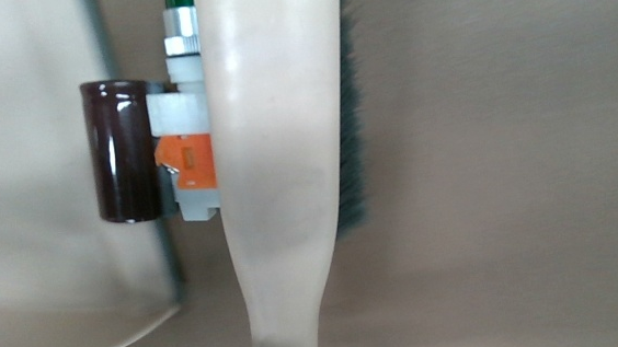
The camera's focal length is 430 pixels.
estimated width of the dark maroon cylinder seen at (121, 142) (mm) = 23
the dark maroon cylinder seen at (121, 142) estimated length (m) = 0.049
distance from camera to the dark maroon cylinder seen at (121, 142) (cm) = 14.2
